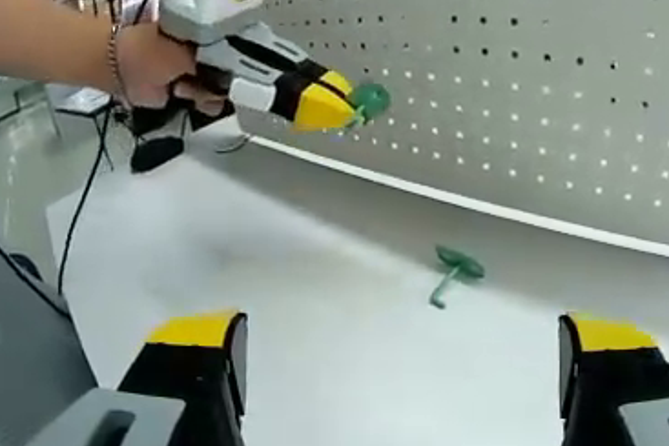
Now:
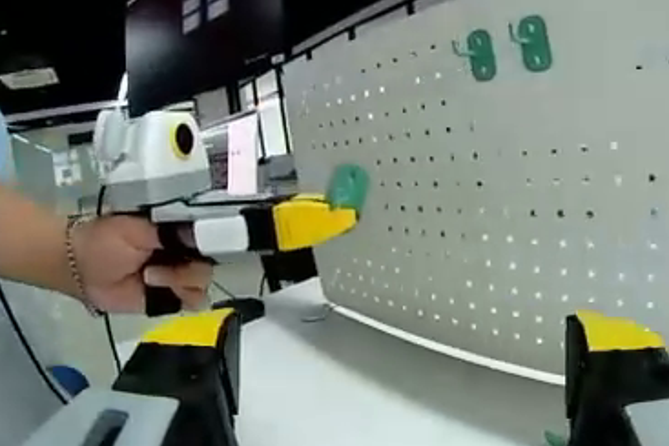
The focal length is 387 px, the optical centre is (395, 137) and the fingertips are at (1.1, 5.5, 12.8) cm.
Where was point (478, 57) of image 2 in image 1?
out of view
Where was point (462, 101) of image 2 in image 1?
out of view
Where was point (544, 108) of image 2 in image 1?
out of view
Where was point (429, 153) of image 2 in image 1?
out of view
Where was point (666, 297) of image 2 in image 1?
[588, 151]
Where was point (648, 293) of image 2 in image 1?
[569, 144]
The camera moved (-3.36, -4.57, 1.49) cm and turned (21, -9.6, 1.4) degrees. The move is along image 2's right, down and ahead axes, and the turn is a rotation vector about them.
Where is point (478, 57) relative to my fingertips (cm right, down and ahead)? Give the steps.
In image 1: out of view, so can't triangulate
Depth ~ 32.2 cm
Right of the camera ~ 7.1 cm
Down from the camera ~ -6.9 cm
Offset = (right, down, depth) - fingertips = (7.1, -6.9, 32.2) - (1.1, 5.5, 12.8) = (6.0, -12.4, 19.4) cm
Would the fingertips close on that exact spot? no
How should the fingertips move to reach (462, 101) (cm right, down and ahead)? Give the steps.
In image 1: out of view, so can't triangulate
Depth ~ 34.1 cm
Right of the camera ~ 6.0 cm
Down from the camera ~ -3.3 cm
Offset = (right, down, depth) - fingertips = (6.0, -3.3, 34.1) - (1.1, 5.5, 12.8) = (4.9, -8.8, 21.3) cm
Would the fingertips close on that exact spot? no
